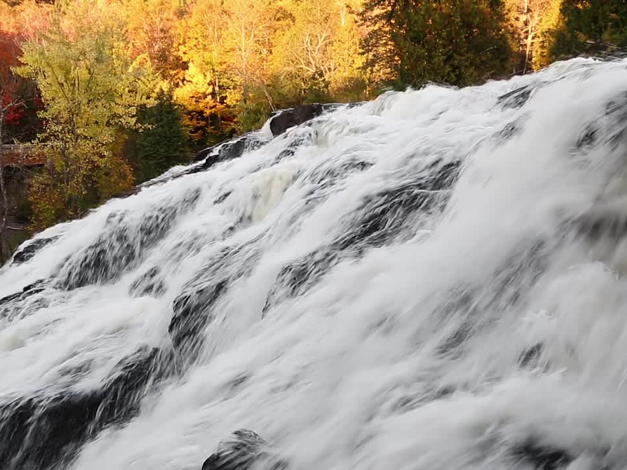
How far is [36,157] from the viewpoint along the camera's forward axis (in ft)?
62.0

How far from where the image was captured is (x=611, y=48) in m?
10.7

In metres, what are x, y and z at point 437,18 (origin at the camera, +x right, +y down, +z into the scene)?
(2.59, -4.50, 11.99)

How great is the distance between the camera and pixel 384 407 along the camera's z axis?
2687mm

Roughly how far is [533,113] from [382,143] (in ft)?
9.42

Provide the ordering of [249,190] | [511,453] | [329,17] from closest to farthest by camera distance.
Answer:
[511,453] < [249,190] < [329,17]

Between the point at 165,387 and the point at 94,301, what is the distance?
2742 millimetres

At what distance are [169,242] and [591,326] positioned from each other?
5.29 meters

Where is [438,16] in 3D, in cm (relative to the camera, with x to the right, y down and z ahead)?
(260, -453, 1198)

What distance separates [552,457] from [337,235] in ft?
8.52

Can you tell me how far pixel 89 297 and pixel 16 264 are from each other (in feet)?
9.40

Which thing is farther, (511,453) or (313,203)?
(313,203)

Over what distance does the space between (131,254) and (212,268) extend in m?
2.52

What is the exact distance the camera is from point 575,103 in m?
3.34

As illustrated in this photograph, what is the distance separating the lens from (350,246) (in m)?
4.24

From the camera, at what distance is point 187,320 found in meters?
4.51

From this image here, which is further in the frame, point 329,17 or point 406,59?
point 329,17

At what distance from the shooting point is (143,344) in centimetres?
463

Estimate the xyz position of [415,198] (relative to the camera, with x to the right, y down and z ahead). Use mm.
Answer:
(766, -271, 4333)

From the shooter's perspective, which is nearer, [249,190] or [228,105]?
[249,190]

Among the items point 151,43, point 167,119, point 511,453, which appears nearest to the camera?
point 511,453

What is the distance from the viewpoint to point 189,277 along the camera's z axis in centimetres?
535

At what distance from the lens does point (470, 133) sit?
508 cm
